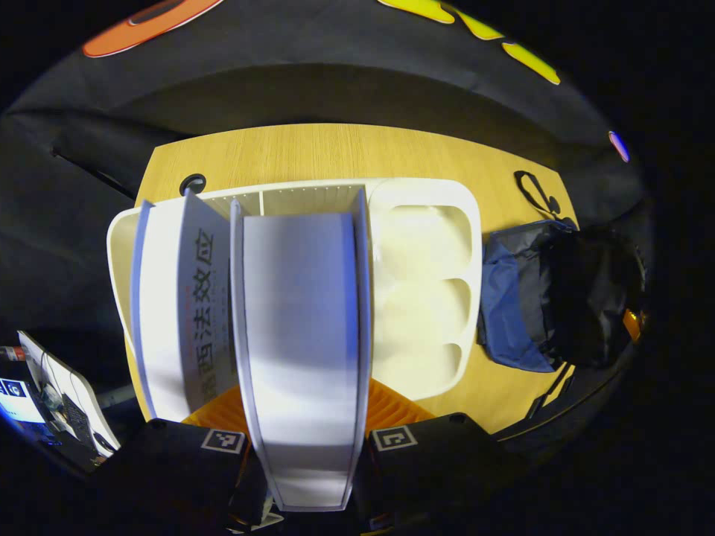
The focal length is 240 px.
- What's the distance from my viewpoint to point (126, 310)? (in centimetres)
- 13.4 centimetres.
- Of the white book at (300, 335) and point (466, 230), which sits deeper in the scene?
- Point (466, 230).
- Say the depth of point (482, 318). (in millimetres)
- 370 millimetres.
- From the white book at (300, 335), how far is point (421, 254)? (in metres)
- 0.141 metres.
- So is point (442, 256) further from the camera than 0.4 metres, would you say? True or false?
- False.
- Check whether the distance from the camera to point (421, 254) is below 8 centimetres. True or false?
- False.
